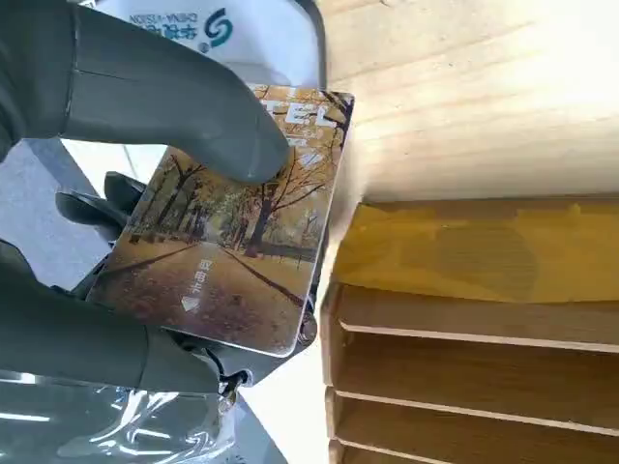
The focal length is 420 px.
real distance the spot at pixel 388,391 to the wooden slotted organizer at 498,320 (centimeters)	5.1
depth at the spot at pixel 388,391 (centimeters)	16.3
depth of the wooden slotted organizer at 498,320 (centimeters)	14.0
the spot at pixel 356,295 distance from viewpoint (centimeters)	16.4
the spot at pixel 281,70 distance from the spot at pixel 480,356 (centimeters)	13.5
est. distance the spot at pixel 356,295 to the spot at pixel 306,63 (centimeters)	8.9
